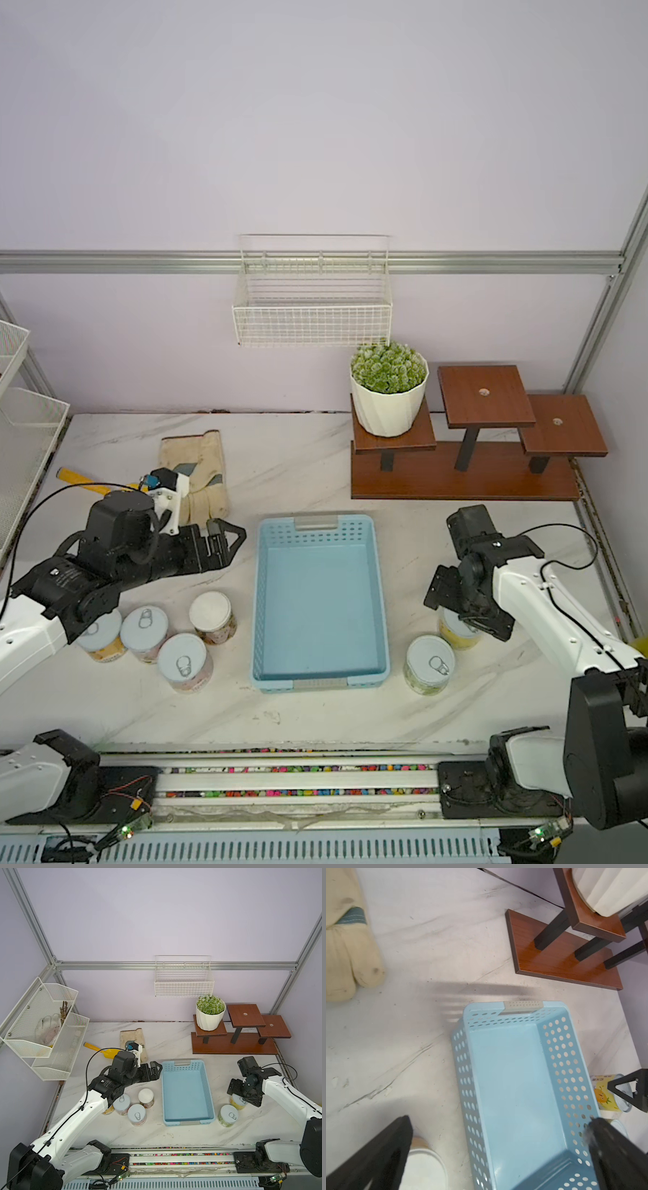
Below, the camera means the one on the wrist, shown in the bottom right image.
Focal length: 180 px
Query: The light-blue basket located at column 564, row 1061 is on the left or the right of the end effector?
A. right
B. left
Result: A
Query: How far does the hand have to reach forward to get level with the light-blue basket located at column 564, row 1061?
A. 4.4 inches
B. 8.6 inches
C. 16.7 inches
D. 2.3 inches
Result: B
